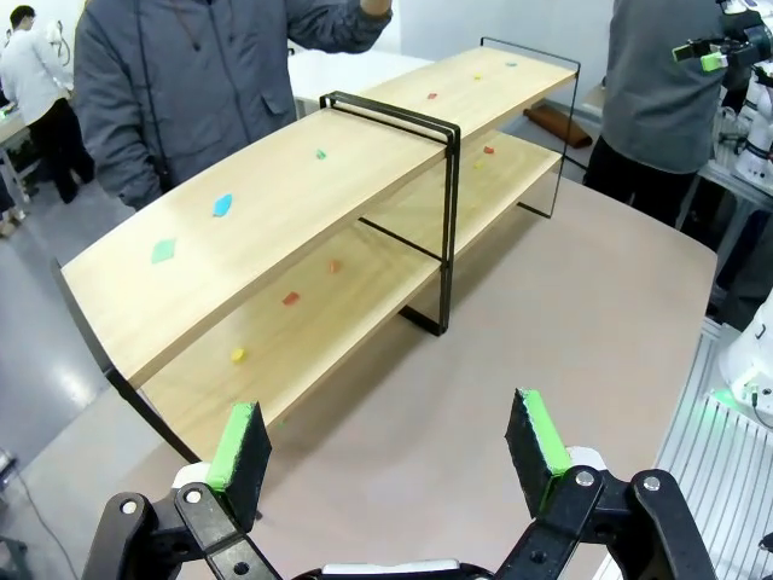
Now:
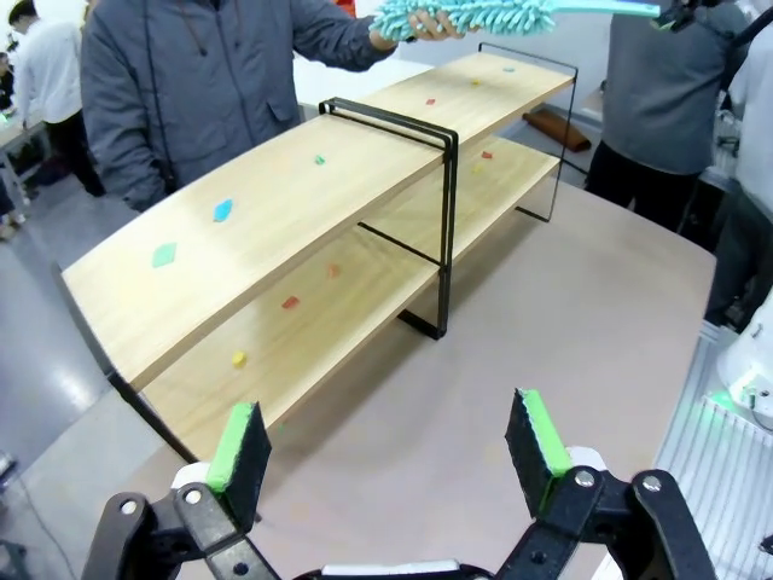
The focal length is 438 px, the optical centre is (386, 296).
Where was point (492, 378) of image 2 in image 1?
[493, 375]
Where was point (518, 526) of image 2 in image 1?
[518, 525]
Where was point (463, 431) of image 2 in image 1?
[464, 429]
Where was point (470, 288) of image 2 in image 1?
[472, 284]
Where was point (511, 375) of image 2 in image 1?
[512, 373]
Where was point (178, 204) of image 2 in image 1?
[176, 200]
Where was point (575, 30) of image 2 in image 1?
[576, 27]
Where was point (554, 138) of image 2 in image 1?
[556, 134]
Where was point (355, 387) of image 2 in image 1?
[356, 384]
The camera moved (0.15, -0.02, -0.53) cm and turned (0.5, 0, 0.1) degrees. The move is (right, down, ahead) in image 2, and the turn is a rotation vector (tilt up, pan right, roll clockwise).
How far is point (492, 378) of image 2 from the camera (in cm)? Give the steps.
Same point in image 1: (493, 375)
Lens distortion: small
Corrected for the turn = (493, 375) rotated by (-0.5, 0, -0.1) degrees = (493, 379)
Parallax in x = 493 − 492 = 1 px, too small to triangulate
Depth by eye ≈ 65.7 cm
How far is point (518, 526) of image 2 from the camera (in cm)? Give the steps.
Same point in image 1: (518, 525)
Lens distortion: too large to triangulate
Depth by eye ≈ 49.8 cm
